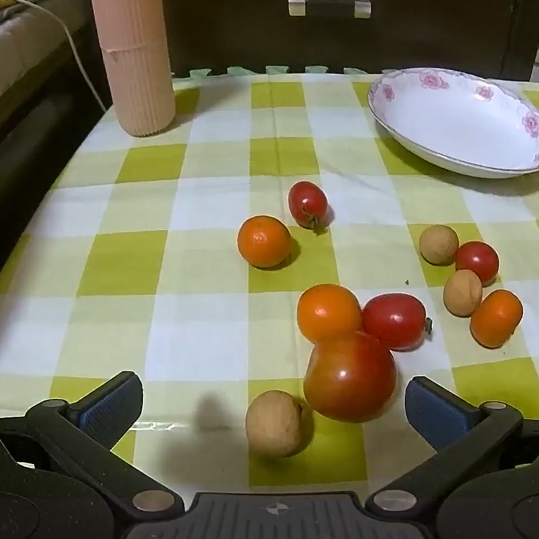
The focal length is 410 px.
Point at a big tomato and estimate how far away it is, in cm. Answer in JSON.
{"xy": [349, 383], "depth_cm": 17.3}
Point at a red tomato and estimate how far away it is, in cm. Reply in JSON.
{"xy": [397, 319], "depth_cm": 20.6}
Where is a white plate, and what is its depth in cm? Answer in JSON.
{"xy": [458, 121], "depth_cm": 35.3}
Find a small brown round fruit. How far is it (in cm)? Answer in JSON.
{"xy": [437, 242], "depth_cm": 24.6}
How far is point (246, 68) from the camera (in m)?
0.45
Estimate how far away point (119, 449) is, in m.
0.18
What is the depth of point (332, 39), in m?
0.41
